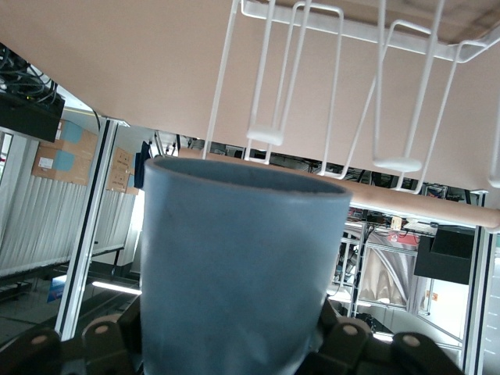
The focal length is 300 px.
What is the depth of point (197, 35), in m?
0.364
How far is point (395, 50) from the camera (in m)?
0.319
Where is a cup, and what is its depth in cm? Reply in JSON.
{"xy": [243, 266], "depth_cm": 8.3}
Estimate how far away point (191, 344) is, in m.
0.091
